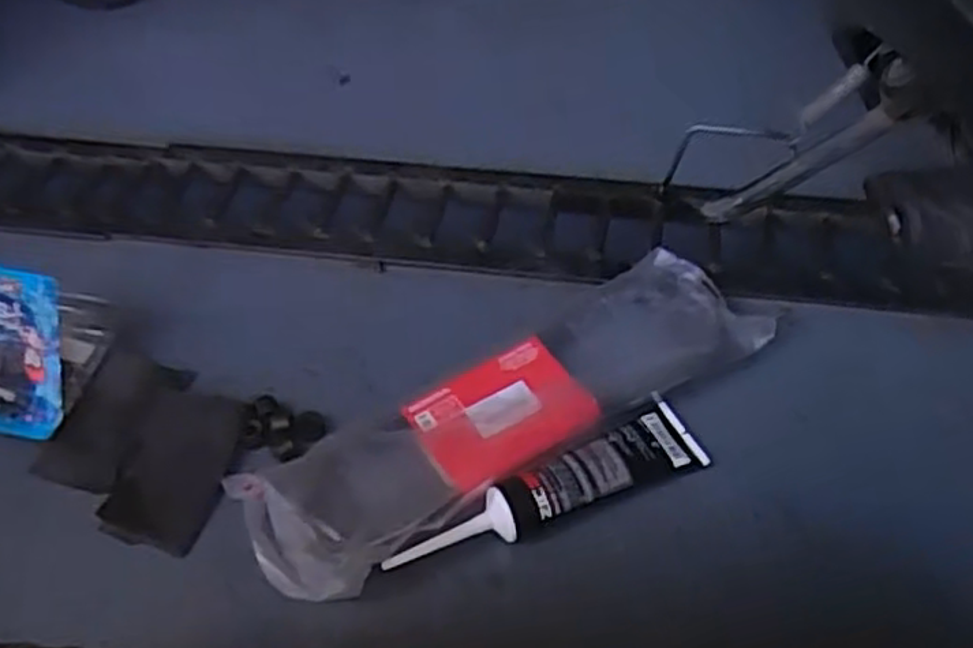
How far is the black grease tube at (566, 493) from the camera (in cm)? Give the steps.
Edges: (380, 565), (697, 439)
Physical size ~ 23.9 cm
Apparent size = sqrt((697 - 380)**2 + (565 - 439)**2) = 341 px
Focal length ~ 890 px
Depth = focal length * physical size / apparent size = 890 * 23.9 / 341 = 62.4 cm
